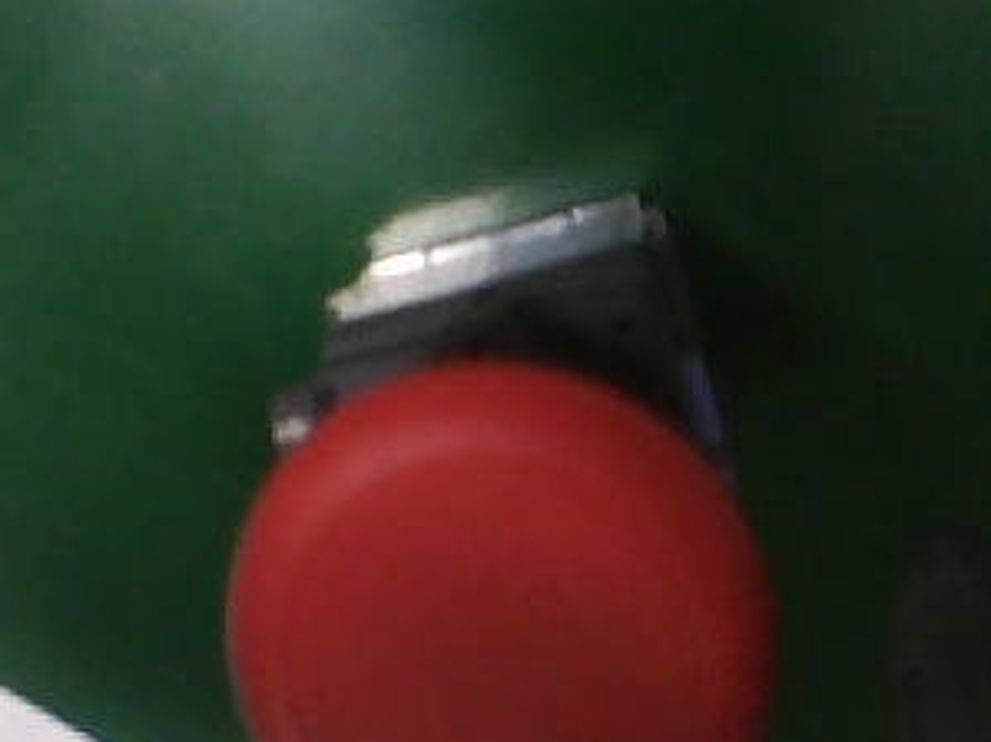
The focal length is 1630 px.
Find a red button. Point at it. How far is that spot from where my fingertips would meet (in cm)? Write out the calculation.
Where the fingertips would meet: pixel (429, 671), depth ≈ 11.7 cm
Red button: pixel (505, 601), depth ≈ 11.7 cm
Forward = object depth − fingertip depth = 11.7 − 11.7 = 0.0 cm
Right of the fingertips ≈ 0.5 cm
Down from the fingertips ≈ -0.5 cm
Straight-line distance = √(forward² + right² + down²) = √(0.0² + 0.5² + (-0.5)²) = 0.7 cm
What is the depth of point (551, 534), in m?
0.116
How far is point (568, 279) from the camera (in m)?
0.153
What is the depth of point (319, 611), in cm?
12.0
